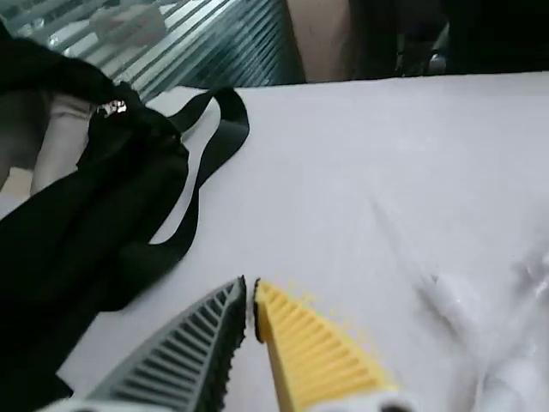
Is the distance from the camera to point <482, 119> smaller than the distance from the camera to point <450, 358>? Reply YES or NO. NO
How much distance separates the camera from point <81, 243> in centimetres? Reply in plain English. Roughly 33.8 centimetres.
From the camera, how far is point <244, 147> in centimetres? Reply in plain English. Maybe 47.2 centimetres.
